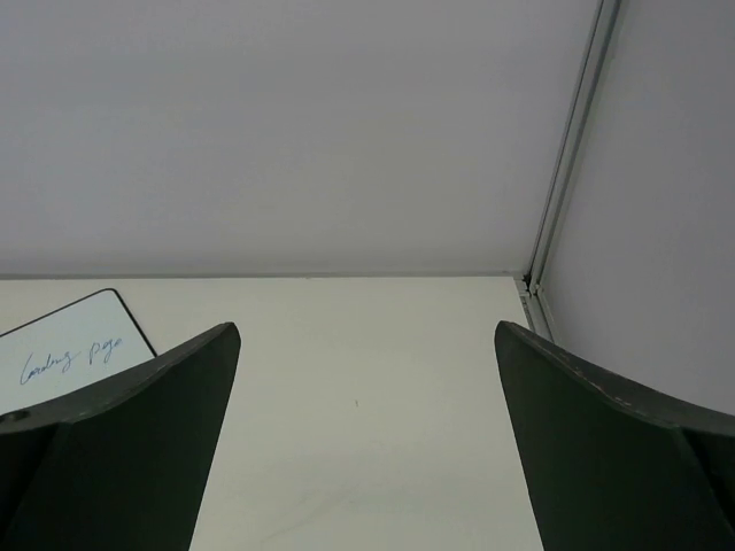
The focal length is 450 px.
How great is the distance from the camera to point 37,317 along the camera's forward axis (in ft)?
2.766

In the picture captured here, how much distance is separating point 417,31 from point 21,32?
0.575m

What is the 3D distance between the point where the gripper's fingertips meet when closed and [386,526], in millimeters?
474

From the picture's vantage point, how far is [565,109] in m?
0.679

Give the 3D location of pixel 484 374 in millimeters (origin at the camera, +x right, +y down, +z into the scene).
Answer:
(178, 144, 693)

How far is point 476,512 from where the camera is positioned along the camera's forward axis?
54.2 centimetres

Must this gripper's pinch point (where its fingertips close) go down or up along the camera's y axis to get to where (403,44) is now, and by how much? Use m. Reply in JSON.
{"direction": "up", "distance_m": 0.355}

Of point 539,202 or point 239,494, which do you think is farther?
point 539,202

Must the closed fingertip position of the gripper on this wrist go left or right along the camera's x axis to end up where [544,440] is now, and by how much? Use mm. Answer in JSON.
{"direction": "right", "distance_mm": 45}

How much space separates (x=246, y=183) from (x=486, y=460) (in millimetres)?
587

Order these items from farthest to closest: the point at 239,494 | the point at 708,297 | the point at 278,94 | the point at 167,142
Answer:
the point at 167,142, the point at 278,94, the point at 239,494, the point at 708,297

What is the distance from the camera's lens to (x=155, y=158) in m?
0.766

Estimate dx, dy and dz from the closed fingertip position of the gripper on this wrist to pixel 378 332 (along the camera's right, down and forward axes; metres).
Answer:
(0.018, 0.069, 0.619)

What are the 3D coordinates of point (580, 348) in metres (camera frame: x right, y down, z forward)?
(0.332, 0.105, 0.699)

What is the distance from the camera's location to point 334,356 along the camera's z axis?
0.733 m

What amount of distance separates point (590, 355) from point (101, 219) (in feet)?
2.936

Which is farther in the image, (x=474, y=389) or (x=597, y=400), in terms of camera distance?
(x=474, y=389)

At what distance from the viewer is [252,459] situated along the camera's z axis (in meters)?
0.604

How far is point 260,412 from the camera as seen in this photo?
0.659 metres

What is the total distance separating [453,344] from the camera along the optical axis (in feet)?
2.430

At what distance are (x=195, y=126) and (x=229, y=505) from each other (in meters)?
0.568

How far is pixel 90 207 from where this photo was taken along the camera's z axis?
0.836 metres

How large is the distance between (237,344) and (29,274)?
3.478 ft

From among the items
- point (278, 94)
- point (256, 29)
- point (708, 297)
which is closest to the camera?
point (708, 297)

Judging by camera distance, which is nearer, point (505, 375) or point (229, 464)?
point (505, 375)

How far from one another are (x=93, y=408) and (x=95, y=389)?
0.043 ft

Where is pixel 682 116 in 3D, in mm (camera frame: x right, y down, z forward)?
(328, -173, 464)
